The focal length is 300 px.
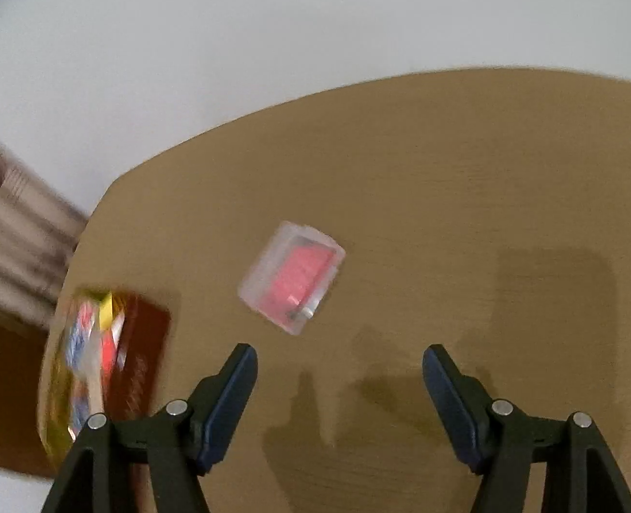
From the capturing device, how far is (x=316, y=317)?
20.8 cm

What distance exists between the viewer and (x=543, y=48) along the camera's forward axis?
0.741 feet

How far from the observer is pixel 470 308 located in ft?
0.559

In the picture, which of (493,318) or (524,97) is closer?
(493,318)

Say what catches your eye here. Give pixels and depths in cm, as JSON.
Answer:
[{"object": "tin", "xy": [141, 363], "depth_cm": 23.3}, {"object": "case", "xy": [292, 277], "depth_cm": 22.3}]

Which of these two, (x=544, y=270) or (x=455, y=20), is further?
(x=455, y=20)

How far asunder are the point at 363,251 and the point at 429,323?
0.074 meters

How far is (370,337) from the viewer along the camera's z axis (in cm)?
18.6

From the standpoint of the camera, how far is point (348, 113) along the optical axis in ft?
1.030

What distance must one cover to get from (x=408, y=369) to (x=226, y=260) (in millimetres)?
189

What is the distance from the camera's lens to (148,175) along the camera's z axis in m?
0.480

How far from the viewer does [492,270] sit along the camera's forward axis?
0.573 feet

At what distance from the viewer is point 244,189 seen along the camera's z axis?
0.317 m

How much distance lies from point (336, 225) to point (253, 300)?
0.296 feet

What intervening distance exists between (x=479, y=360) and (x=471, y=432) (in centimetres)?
10.8

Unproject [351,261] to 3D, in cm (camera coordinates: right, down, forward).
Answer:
(2.7, 0.3, 22.1)

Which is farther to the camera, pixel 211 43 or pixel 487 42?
pixel 211 43

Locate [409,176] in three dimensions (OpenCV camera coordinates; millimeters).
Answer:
(79, -68, 238)
